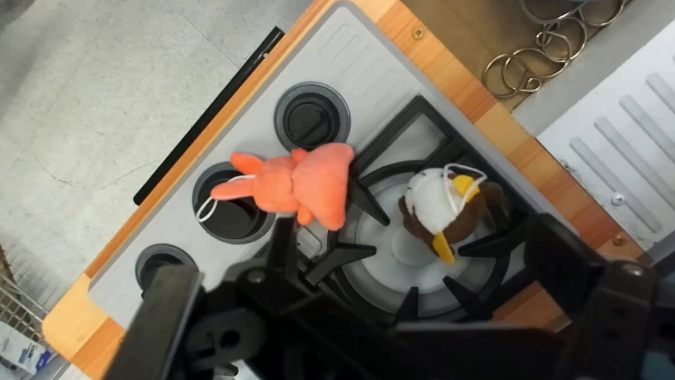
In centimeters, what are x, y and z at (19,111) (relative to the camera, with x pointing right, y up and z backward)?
(-71.8, 17.9, -96.3)

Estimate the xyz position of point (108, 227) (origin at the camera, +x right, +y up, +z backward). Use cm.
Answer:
(-54.2, -8.8, -100.8)

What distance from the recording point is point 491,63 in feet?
1.087

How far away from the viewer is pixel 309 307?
0.093 meters

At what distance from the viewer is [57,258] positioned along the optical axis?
1.055 metres

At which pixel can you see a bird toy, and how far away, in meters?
(444,208), 0.203 meters

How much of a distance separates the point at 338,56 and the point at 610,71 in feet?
0.551

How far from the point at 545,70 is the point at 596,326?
29.5 cm

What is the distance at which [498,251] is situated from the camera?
0.257 meters

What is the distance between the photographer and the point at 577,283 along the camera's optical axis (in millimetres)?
128

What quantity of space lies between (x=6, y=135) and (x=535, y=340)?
1216 mm

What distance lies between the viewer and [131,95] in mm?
910

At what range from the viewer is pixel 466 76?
26.2 centimetres

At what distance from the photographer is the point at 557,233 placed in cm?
13.9

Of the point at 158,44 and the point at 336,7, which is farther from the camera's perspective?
the point at 158,44

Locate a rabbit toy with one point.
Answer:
[293,186]

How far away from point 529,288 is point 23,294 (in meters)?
1.097

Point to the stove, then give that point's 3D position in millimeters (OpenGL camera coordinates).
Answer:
(358,64), at (13, 76, -255)
